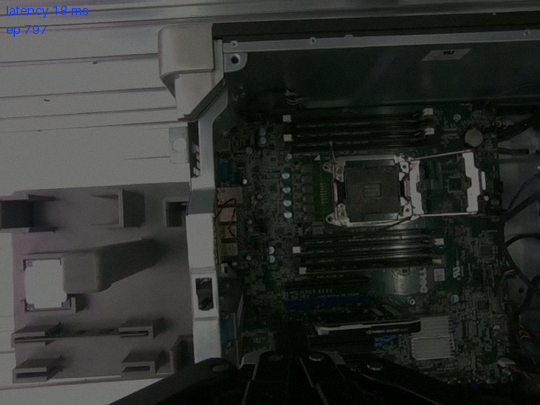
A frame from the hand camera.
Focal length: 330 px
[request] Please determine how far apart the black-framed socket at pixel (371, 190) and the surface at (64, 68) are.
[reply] 370 millimetres
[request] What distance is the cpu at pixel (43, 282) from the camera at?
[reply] 348 millimetres
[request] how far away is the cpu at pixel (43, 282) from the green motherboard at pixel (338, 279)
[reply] 311 millimetres
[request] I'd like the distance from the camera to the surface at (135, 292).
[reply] 363 millimetres
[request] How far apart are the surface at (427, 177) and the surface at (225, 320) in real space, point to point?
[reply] 263 millimetres
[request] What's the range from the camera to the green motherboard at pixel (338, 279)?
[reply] 354 millimetres
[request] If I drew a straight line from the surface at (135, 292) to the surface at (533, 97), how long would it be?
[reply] 483 millimetres
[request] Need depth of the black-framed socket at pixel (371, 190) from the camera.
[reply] 357 millimetres
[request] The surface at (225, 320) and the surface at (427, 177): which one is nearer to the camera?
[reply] the surface at (225, 320)
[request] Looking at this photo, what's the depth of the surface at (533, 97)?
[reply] 359 millimetres
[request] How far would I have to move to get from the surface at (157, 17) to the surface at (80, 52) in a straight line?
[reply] 96 millimetres
